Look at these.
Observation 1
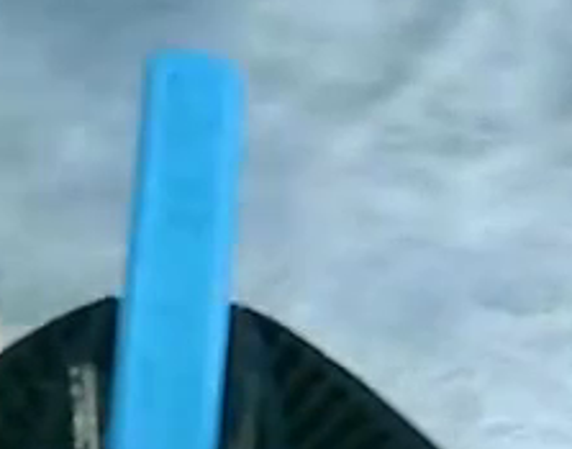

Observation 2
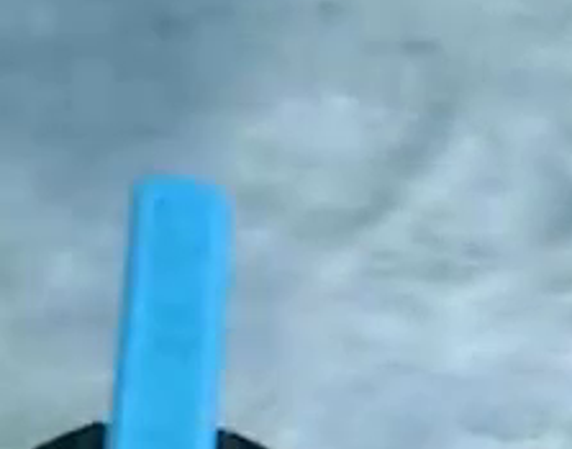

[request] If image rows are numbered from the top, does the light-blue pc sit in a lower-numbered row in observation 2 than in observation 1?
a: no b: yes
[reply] a
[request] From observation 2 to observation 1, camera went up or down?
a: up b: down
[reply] b
